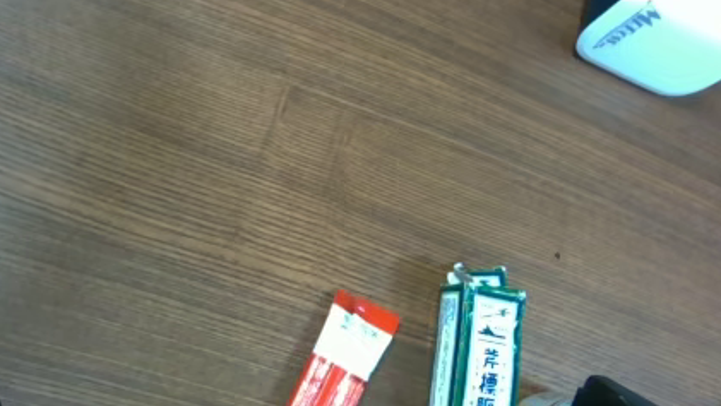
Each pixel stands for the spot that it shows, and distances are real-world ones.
### Straight-line distance, the spot at x=697, y=316 to the spot at x=218, y=369?
27.8 cm

### Give me the depth of the spot at x=172, y=322.
23.4 cm

### Compute the norm of the vector from the spot at x=237, y=386 to the spot at x=331, y=168.
11.2 cm

### Find the distance between the spot at x=237, y=386 and the camera.
23.9 cm

